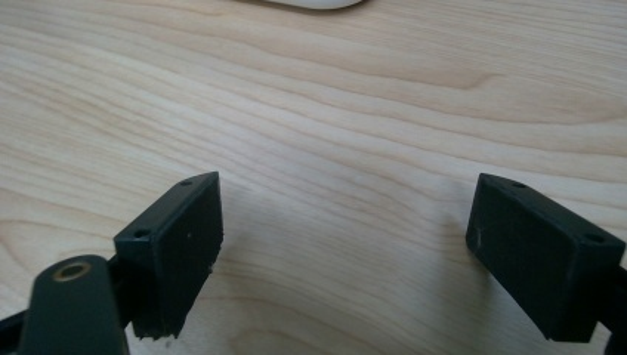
Query: Determine whether the spot at [487, 228] is positioned at a distance of less than 0.056 meters from the camera.
Result: no
Query: If you measured straight from the spot at [419, 68] to the spot at [187, 56] with a ruler, what would you get?
Result: The distance of the spot at [419, 68] from the spot at [187, 56] is about 0.107 meters.
Query: Could you check which is nearer to the camera, the spot at [77, 73] or the spot at [222, 281]?
Result: Comparing the spot at [77, 73] with the spot at [222, 281], the nearer to the camera is the spot at [222, 281].
Query: I need to know which is nearer the camera, the spot at [187, 56] or the spot at [225, 302].
Result: Between the spot at [187, 56] and the spot at [225, 302], the one more in the foreground is the spot at [225, 302].
Query: For the spot at [419, 68] and the spot at [281, 256], whose distance to the camera is larger?
Result: Between the spot at [419, 68] and the spot at [281, 256], the more distant from the lens is the spot at [419, 68].
